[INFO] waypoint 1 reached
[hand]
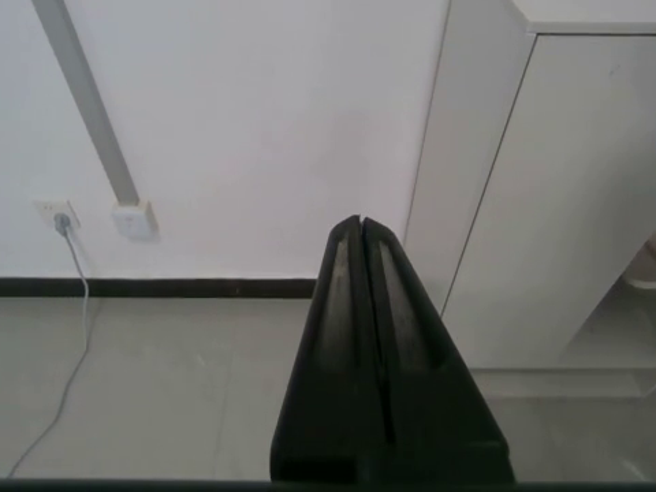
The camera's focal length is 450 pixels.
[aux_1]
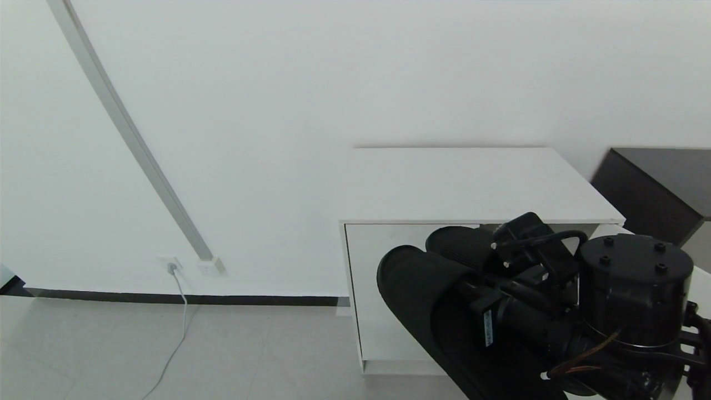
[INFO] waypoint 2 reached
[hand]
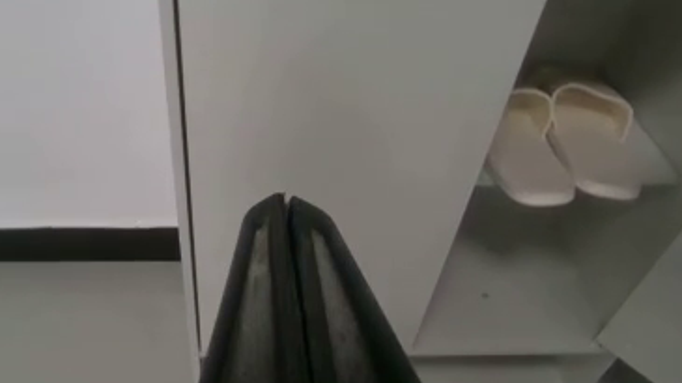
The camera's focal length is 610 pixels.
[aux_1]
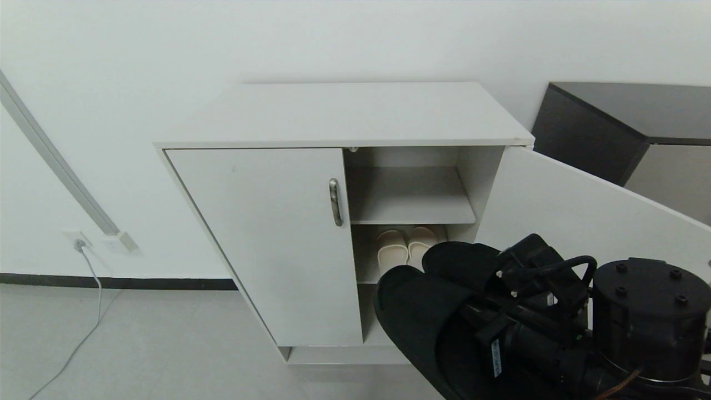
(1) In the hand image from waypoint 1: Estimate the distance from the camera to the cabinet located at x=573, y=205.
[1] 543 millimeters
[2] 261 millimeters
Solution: 1
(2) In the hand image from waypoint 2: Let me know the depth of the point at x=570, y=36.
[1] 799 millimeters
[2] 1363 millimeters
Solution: 1
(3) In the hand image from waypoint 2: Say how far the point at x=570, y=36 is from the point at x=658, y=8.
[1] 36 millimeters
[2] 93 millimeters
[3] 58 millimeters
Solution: 2
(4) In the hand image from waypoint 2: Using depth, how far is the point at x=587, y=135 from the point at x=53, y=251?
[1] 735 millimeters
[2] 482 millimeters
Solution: 1
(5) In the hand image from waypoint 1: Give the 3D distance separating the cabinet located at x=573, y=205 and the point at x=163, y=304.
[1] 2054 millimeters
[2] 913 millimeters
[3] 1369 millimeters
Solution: 2
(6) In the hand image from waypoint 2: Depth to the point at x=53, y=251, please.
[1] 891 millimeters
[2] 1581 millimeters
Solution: 1
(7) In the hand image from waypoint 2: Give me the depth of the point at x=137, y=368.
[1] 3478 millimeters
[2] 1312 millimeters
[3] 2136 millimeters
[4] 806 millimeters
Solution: 4
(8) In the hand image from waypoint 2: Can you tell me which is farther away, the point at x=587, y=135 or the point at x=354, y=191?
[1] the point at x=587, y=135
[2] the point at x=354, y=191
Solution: 1
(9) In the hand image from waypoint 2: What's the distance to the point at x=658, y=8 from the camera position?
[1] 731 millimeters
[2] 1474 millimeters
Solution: 1
